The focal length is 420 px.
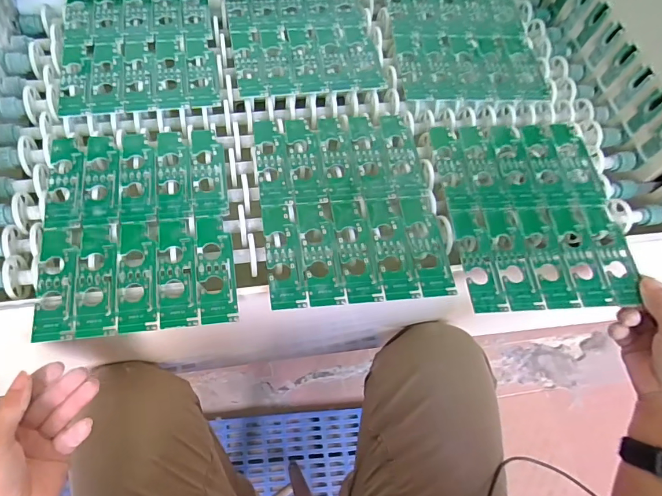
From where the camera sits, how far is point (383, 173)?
44.3 centimetres

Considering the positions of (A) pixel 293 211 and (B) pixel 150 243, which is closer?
(B) pixel 150 243

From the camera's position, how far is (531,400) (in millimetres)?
1367

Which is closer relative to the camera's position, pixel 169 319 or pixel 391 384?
pixel 169 319

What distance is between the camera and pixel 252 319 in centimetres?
61.9

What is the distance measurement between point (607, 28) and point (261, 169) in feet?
1.506

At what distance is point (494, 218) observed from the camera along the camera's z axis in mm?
435

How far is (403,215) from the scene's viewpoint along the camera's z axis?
42.0cm

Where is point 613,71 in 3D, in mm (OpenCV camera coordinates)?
(332, -208, 562)

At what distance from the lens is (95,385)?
1.063ft

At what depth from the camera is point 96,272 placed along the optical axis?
13.48 inches

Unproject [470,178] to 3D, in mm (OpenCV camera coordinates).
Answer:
(141, -71, 461)

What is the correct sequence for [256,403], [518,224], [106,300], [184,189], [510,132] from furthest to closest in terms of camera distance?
1. [256,403]
2. [510,132]
3. [518,224]
4. [184,189]
5. [106,300]

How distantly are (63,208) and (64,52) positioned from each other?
21.1cm

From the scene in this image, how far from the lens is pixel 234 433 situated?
111.8cm

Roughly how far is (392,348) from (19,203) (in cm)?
46.4

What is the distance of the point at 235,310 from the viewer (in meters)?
0.347

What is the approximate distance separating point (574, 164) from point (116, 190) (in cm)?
47.8

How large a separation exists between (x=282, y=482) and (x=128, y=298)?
0.952 meters

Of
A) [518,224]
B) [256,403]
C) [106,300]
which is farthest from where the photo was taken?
[256,403]

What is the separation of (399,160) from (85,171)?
0.315 metres

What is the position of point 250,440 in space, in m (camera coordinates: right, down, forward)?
(-0.228, 0.542, 1.111)
